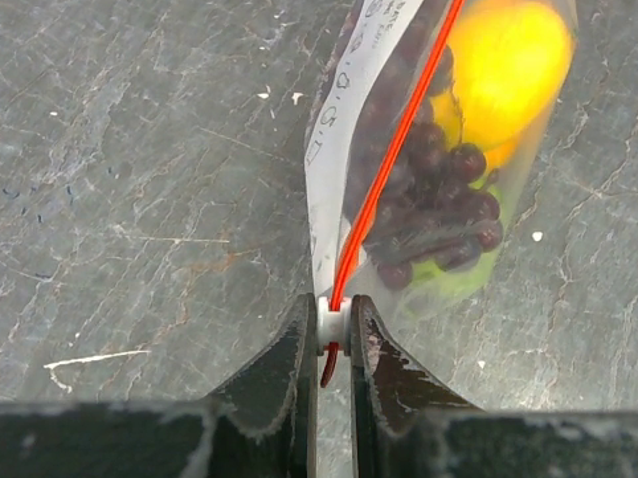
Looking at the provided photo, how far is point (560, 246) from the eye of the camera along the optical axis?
1.147ft

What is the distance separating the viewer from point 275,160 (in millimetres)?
376

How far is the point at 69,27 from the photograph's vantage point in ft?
1.367

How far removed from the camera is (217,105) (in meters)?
0.391

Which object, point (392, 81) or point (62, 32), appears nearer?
point (392, 81)

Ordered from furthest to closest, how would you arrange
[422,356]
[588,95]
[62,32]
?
[62,32]
[588,95]
[422,356]

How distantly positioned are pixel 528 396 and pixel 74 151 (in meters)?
0.359

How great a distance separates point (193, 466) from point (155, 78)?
1.337 feet

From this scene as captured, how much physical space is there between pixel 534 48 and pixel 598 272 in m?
0.185

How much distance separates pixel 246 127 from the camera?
385 millimetres

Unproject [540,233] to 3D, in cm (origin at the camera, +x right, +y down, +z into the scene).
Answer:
(15.5, -0.4, 35.3)

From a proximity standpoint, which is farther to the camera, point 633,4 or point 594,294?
point 633,4

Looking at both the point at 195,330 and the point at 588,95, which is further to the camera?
the point at 588,95

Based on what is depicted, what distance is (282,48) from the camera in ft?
1.323

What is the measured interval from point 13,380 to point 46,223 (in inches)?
4.23

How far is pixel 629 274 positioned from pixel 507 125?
0.181 m

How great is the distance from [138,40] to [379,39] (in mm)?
288

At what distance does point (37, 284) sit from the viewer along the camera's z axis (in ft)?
1.176

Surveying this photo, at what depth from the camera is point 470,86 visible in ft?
0.753

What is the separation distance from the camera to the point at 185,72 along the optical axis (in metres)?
0.401

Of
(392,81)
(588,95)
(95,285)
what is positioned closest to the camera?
(392,81)

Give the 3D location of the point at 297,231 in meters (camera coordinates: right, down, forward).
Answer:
(-0.015, -0.006, 0.361)

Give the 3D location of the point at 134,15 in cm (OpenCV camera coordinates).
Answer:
(-14.7, -17.9, 41.7)
